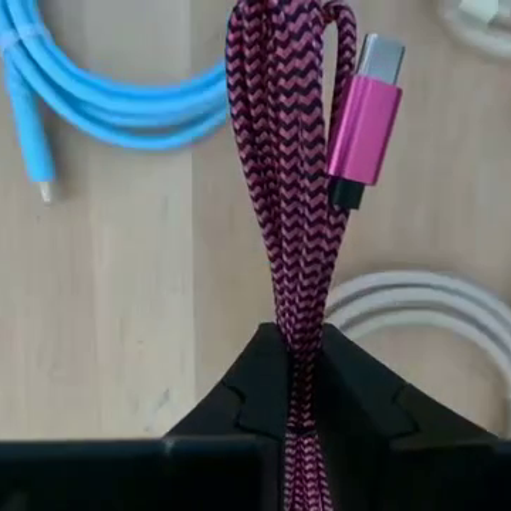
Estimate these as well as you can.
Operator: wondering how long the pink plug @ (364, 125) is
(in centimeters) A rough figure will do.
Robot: Roughly 3 cm.
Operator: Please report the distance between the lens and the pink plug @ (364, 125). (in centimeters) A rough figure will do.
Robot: That's 8 cm.
